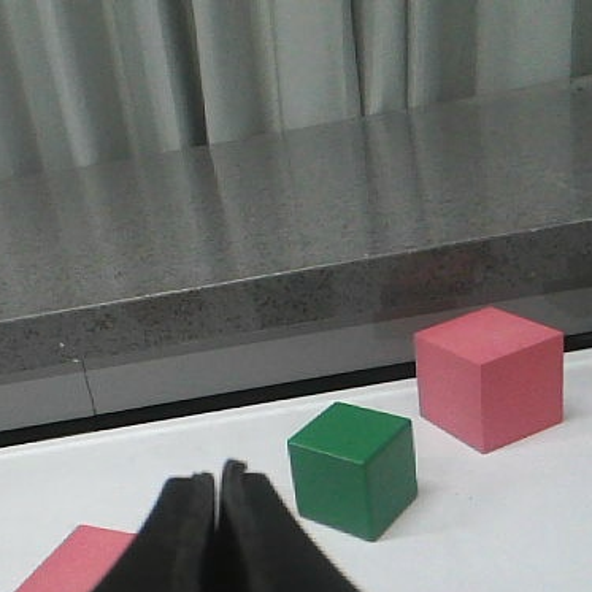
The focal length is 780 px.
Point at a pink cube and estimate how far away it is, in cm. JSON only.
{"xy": [488, 364], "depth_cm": 43.7}
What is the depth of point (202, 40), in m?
1.067
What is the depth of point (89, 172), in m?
1.023
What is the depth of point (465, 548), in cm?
39.0
